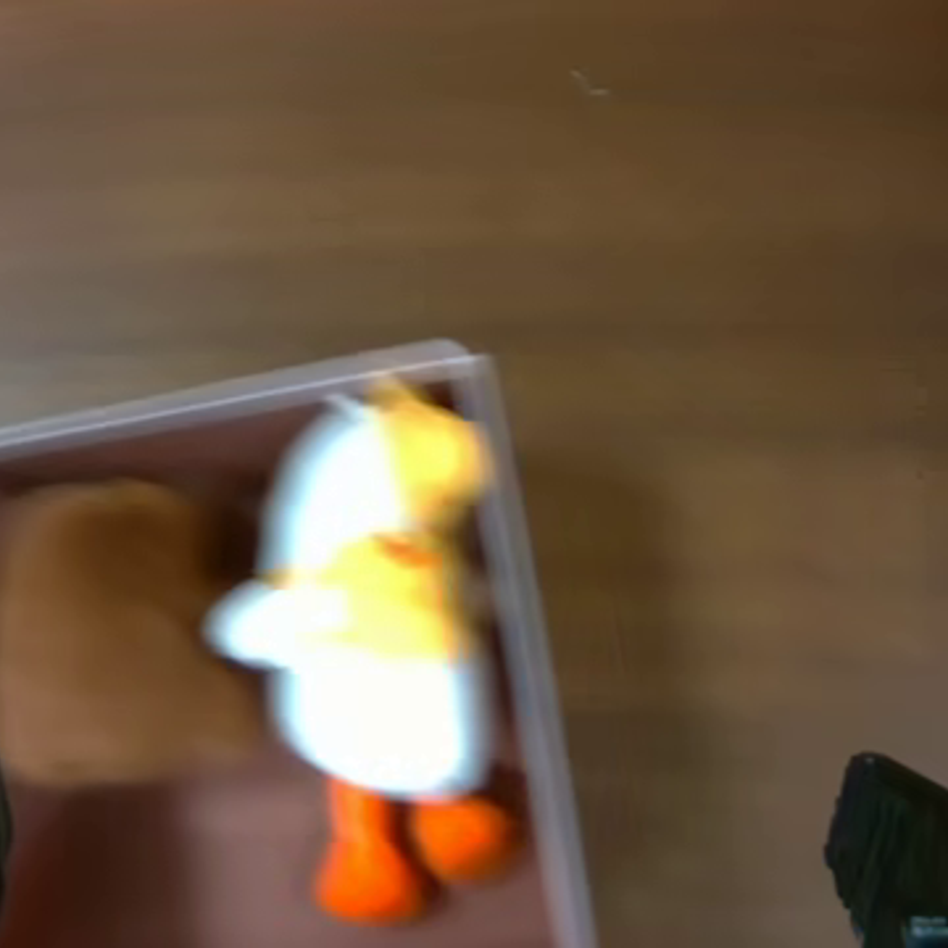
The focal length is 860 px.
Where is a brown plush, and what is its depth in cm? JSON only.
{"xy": [117, 707], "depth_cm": 27.1}
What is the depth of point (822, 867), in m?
0.30
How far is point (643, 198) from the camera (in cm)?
39.4
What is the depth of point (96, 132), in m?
0.45
